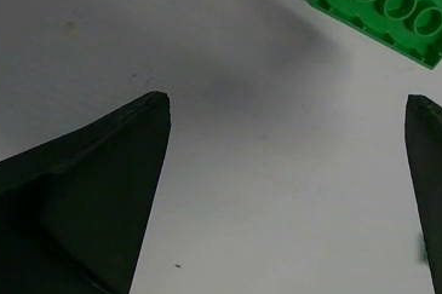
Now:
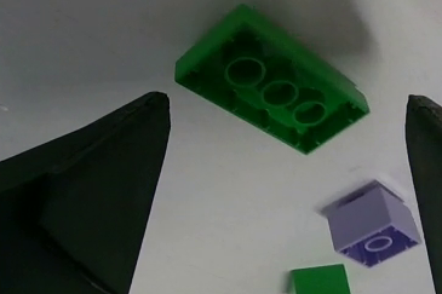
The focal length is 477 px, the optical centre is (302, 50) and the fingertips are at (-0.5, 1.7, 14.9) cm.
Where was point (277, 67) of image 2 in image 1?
out of view
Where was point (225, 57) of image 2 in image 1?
out of view
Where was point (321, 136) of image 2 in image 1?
out of view
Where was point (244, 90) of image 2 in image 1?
[368, 6]
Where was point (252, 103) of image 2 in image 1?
[376, 23]
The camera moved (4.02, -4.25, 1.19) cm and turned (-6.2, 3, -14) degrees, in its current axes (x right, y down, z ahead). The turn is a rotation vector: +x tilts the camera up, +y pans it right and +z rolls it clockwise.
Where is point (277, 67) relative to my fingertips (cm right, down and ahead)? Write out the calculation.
Match in image 1: out of view, so can't triangulate
Estimated depth: about 15.7 cm
Right of the camera = (x - centre x) * depth / focal length = (277 - 302) * 15.7 / 477 = -0.8 cm
Down from the camera = (y - centre y) * depth / focal length = (67 - 50) * 15.7 / 477 = 0.6 cm
From the fingertips = (right, down, depth) - fingertips = (-0.8, 0.6, 15.7) - (-0.5, 1.7, 14.9) = (-0.3, -1.1, 0.8) cm
Between the fingers? maybe
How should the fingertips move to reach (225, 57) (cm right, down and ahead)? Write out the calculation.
Match in image 1: out of view, so can't triangulate
Estimated depth: about 14.7 cm
Right of the camera = (x - centre x) * depth / focal length = (225 - 302) * 14.7 / 477 = -2.4 cm
Down from the camera = (y - centre y) * depth / focal length = (57 - 50) * 14.7 / 477 = 0.2 cm
From the fingertips = (right, down, depth) - fingertips = (-2.4, 0.2, 14.7) - (-0.5, 1.7, 14.9) = (-1.9, -1.5, -0.2) cm
Between the fingers? maybe
